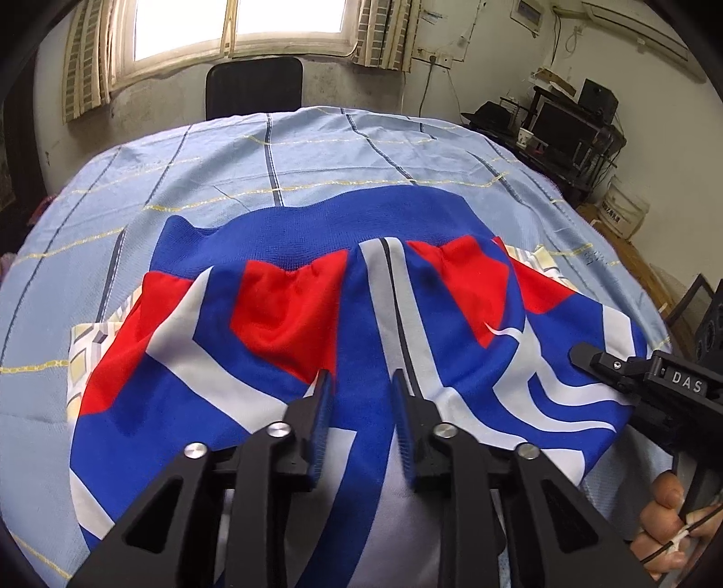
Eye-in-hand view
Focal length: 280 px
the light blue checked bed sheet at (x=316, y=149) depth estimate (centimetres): 34.3
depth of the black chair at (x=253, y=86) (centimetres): 82.7
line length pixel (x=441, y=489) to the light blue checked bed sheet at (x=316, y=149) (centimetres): 40.1
